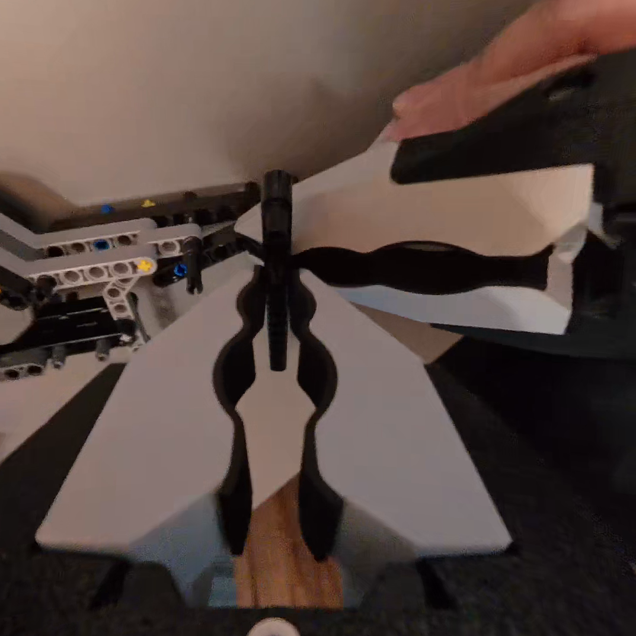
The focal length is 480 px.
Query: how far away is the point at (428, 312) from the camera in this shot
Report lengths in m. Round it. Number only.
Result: 0.15
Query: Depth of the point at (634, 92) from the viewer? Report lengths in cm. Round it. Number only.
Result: 9
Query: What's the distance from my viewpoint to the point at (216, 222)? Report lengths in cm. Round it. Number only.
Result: 17
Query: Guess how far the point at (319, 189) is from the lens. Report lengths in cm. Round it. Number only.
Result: 13
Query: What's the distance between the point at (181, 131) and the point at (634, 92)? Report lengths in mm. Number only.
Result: 132
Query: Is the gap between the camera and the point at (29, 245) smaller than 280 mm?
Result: Yes.
